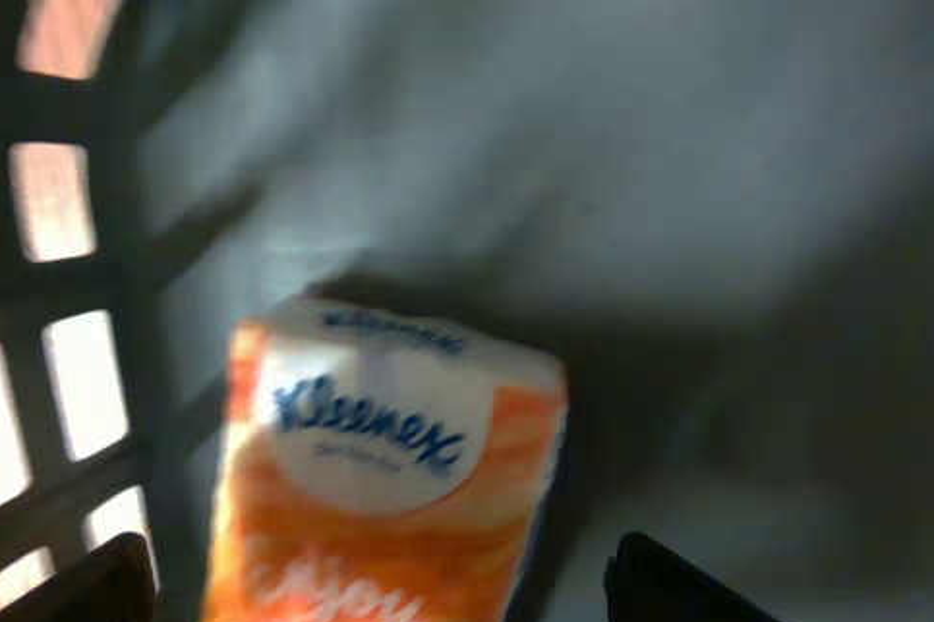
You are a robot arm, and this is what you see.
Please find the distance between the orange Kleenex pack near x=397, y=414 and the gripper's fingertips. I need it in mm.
24 millimeters.
